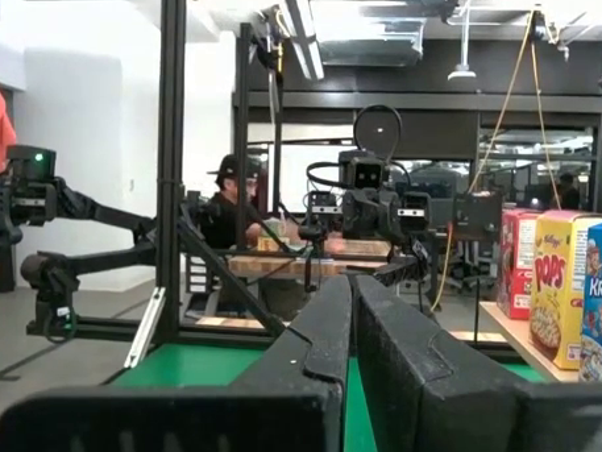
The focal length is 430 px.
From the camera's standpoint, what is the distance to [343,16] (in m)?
3.575

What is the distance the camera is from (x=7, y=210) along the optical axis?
30.28 inches

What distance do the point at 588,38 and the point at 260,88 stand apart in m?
3.091

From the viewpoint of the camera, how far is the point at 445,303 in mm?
4185

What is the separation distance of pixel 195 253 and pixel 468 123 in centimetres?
383.9

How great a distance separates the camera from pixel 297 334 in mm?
74

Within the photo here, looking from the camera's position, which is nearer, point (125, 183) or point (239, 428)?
point (239, 428)

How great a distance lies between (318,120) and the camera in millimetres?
4328

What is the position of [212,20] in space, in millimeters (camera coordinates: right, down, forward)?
(-786, -1837, 3851)

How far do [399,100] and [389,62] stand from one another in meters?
0.370

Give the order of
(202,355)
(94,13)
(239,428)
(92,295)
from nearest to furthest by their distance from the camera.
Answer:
(239,428)
(202,355)
(94,13)
(92,295)

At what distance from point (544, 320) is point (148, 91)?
402.3 centimetres

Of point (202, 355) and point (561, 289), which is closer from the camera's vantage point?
point (561, 289)

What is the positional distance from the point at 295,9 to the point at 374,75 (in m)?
1.286

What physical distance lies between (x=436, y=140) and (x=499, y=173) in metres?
0.781

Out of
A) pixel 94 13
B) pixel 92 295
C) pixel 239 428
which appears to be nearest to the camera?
pixel 239 428

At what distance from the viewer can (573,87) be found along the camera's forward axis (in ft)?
12.926

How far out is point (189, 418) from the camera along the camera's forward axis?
0.113 ft

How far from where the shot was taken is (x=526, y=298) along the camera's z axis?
46.7 cm

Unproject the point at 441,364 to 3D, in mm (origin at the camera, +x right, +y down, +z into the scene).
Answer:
(21, 21, 63)

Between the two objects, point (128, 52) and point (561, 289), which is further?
point (128, 52)

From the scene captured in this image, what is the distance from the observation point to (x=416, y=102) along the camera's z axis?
4.079 m

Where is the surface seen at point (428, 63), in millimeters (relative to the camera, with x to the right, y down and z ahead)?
(1226, -1555, 4045)
